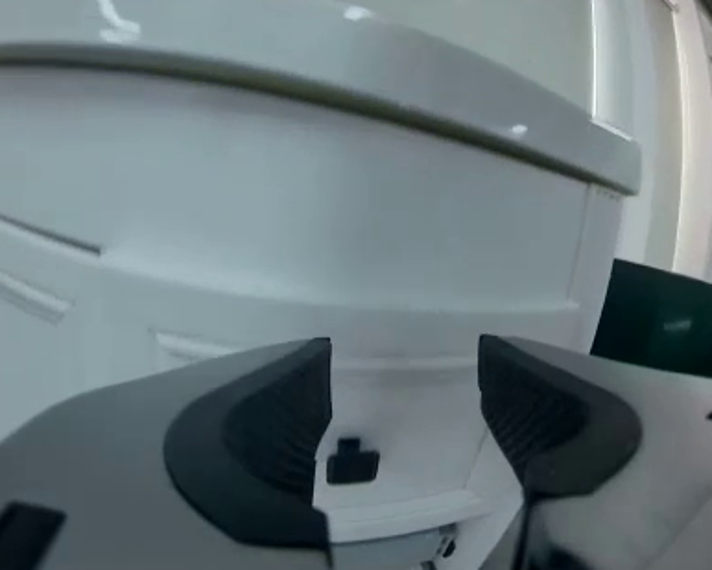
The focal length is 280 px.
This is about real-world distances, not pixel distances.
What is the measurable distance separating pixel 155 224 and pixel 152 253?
0.01 m

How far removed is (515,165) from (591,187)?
0.08 m

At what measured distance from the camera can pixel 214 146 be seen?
12.1 cm

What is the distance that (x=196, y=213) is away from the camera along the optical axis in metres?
0.13

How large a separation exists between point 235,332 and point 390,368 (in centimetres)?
8.7

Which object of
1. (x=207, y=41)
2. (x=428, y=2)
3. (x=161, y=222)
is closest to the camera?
(x=207, y=41)

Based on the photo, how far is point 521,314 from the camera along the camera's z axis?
171 millimetres

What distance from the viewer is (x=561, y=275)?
17.0 cm

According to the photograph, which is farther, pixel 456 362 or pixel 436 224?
pixel 456 362

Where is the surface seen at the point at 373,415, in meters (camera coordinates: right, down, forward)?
(0.009, 0.084, 0.180)

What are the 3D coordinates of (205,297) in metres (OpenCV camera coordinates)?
(-0.076, 0.009, 0.140)

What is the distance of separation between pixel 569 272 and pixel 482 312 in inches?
3.15

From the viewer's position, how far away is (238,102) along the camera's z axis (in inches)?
4.50

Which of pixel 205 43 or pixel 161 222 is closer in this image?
pixel 205 43

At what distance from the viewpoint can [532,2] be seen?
22.19 inches

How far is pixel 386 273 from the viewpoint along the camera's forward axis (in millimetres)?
151

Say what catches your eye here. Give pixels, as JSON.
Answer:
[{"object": "thin ledge", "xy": [373, 502]}]

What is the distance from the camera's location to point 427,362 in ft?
0.56
